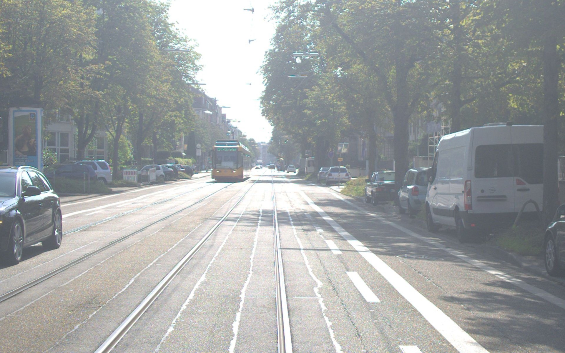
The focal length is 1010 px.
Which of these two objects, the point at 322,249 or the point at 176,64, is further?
the point at 176,64

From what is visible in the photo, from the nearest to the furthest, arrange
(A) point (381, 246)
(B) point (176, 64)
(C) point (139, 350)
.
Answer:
(C) point (139, 350)
(A) point (381, 246)
(B) point (176, 64)

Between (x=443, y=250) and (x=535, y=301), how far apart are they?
23.9 feet

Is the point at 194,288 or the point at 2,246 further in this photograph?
the point at 2,246

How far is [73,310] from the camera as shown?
1018cm

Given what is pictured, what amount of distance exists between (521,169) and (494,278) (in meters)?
7.25

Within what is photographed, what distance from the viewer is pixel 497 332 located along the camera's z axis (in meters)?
9.32

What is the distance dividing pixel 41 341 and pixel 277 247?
32.0 feet

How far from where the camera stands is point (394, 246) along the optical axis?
19376mm

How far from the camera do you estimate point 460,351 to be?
26.8 feet

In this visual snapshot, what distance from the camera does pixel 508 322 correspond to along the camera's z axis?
33.1 ft

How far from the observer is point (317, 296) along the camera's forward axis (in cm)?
1158

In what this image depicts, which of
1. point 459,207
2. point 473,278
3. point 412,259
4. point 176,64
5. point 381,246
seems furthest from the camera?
point 176,64

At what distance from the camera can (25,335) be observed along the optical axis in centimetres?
876

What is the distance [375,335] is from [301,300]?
2.25 m

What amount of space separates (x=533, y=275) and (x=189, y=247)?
6073mm

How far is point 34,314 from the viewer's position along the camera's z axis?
9.78 metres

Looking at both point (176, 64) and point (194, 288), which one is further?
point (176, 64)

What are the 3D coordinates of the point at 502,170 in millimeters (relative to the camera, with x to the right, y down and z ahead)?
(4598, -55, 20907)

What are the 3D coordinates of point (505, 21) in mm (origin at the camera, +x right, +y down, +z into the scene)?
(4155, -2771, 18600)

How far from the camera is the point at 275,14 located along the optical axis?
40.2 metres

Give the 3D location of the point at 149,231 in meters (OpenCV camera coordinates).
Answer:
(-2.88, 1.27, 22.21)

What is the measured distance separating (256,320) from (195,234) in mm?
11607
